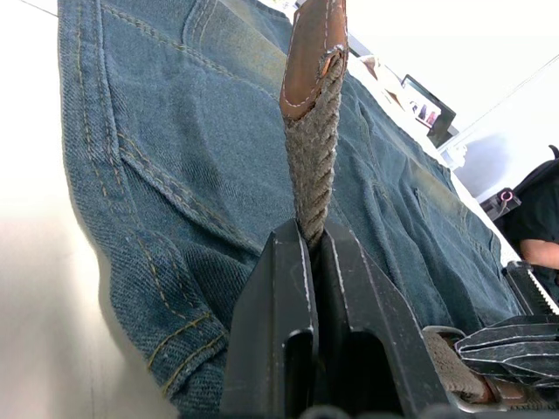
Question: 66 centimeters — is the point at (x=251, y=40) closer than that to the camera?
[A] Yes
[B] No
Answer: [A] Yes

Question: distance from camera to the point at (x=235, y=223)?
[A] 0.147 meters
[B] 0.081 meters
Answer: [A] 0.147 meters

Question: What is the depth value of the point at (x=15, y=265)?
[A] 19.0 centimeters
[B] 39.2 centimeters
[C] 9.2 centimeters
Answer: [C] 9.2 centimeters

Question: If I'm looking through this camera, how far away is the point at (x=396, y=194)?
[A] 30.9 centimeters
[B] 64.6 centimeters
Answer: [A] 30.9 centimeters

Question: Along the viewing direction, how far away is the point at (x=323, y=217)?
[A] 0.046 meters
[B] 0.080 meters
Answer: [B] 0.080 meters

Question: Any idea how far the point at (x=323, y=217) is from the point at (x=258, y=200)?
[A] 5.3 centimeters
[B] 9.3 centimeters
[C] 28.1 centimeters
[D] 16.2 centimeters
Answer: [B] 9.3 centimeters

